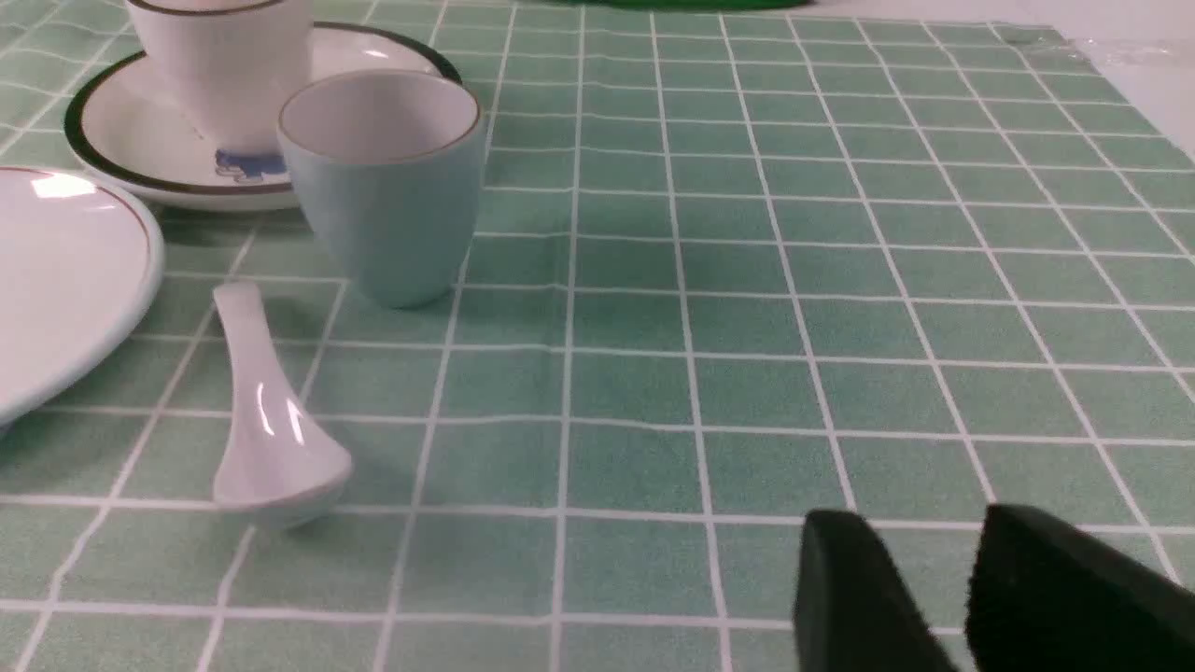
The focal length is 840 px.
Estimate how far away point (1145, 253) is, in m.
0.400
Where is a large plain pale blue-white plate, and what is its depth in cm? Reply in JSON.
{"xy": [66, 271], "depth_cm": 34.2}
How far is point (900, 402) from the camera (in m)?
0.321
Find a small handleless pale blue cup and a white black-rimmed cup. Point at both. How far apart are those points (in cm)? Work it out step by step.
Small handleless pale blue cup: at (388, 197), depth ≈ 29.9 cm
White black-rimmed cup: at (223, 64), depth ≈ 37.2 cm
Gap in the image plane ≈ 11.6 cm
Depth gap = 37.2 − 29.9 = 7.3 cm
Total distance = √(gap in the image plane² + depth gap²) = √(11.6² + 7.3²) = 13.7 cm
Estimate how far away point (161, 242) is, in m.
0.342
